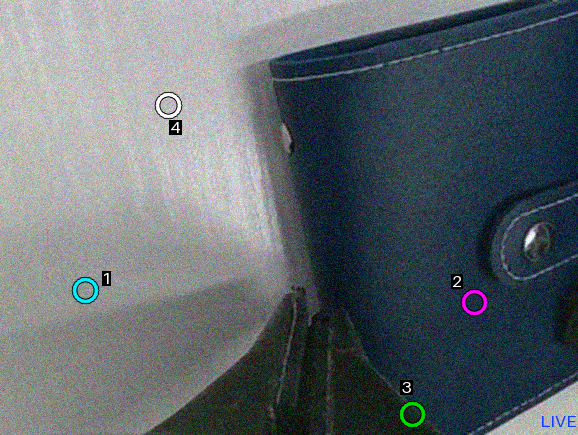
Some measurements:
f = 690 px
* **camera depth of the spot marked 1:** 14.3 cm.
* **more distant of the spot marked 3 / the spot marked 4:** The spot marked 4.
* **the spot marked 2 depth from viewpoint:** 15.8 cm.
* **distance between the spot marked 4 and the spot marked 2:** 8.1 cm.
